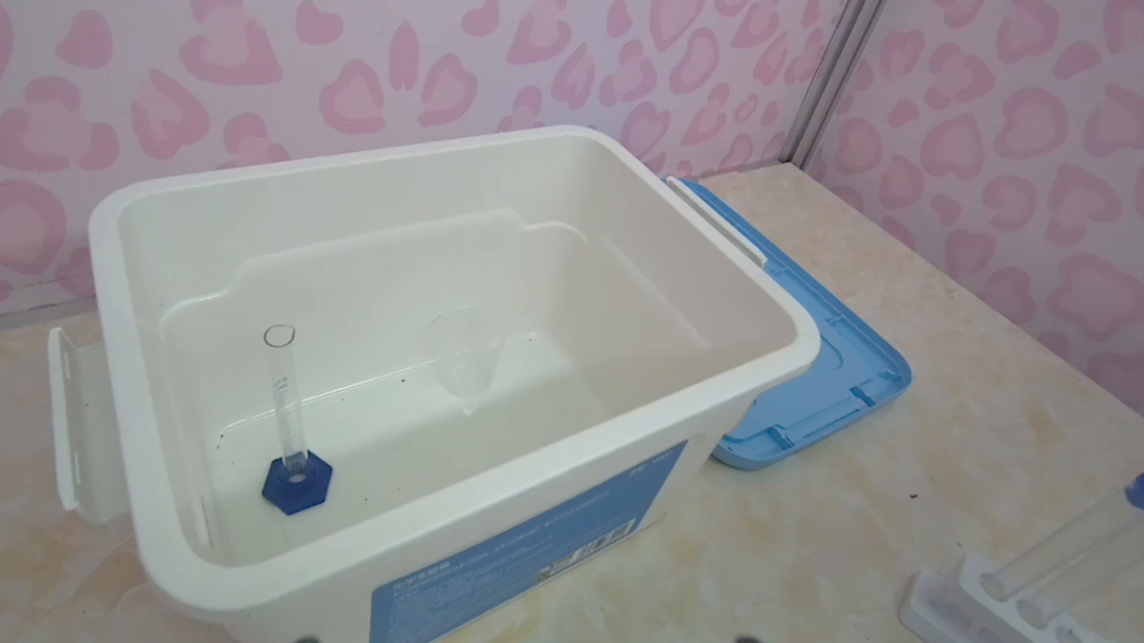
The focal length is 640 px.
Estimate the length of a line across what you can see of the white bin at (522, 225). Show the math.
Physical size ≈ 34.5 cm
Edges: (86, 515), (683, 200)
Size in pixels = √((683 − 86)² + (515 − 200)²) = 675 px
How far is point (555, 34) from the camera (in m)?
0.618
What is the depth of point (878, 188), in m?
0.852
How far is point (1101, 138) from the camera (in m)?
0.652
